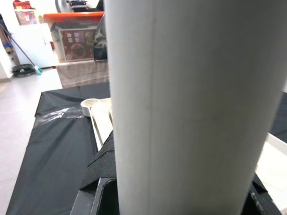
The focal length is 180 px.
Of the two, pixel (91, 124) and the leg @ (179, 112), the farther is pixel (91, 124).
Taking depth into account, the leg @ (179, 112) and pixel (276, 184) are 36.3 centimeters apart.
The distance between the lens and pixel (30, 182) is 34.9 centimeters.
